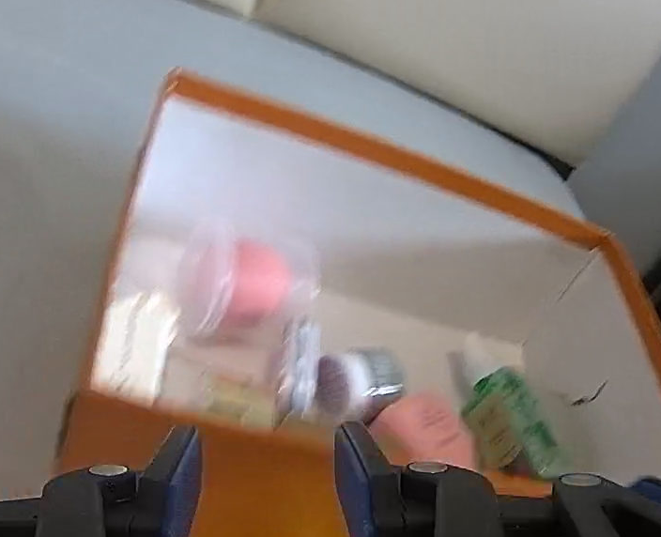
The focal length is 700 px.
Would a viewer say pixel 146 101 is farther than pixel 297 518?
Yes

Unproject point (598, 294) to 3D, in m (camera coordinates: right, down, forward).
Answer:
(0.165, 0.016, 0.410)

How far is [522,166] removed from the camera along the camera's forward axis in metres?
0.810

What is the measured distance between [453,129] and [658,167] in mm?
405

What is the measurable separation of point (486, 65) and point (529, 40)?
0.060 m

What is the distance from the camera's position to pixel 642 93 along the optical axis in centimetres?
90.9

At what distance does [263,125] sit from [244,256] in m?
0.075

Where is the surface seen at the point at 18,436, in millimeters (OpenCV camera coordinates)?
(-141, 77, 290)

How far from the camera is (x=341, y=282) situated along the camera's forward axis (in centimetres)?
46.1

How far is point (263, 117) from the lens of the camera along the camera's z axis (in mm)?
381

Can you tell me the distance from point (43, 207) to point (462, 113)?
0.573 metres

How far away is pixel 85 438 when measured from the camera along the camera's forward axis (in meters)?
0.192

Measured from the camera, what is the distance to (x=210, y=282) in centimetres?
36.4

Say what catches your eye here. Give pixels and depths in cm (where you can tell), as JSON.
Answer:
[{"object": "green bottle", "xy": [509, 412], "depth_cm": 37.1}, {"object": "clear case", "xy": [246, 271]}, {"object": "orange box", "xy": [368, 135]}]

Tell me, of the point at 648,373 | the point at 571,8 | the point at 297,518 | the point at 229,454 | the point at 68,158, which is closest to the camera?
the point at 229,454

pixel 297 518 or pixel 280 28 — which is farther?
pixel 280 28

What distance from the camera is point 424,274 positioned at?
0.460m

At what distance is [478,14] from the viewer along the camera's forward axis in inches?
29.69
